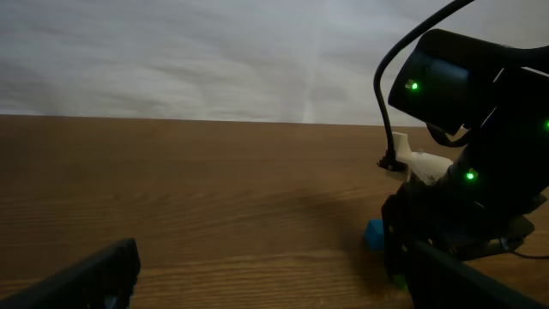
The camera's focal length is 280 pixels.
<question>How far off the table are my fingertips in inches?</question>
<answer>To bring its tips level with the table, the hand must descend 7.0 inches.</answer>
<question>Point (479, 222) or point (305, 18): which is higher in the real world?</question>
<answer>The one that's higher is point (305, 18).</answer>
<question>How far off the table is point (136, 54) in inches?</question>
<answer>Measured up from the table, point (136, 54) is at 5.2 inches.</answer>
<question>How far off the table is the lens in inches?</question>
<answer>The camera is 10.1 inches above the table.</answer>
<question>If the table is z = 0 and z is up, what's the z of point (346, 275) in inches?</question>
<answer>Point (346, 275) is 0.0 inches above the table.</answer>
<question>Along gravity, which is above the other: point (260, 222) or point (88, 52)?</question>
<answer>The one that's higher is point (88, 52).</answer>
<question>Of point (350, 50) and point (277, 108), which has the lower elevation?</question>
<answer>The one that's lower is point (277, 108).</answer>
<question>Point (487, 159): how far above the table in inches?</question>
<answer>Point (487, 159) is 7.0 inches above the table.</answer>
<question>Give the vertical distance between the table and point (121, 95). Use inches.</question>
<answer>Measured up from the table, point (121, 95) is at 1.9 inches.</answer>
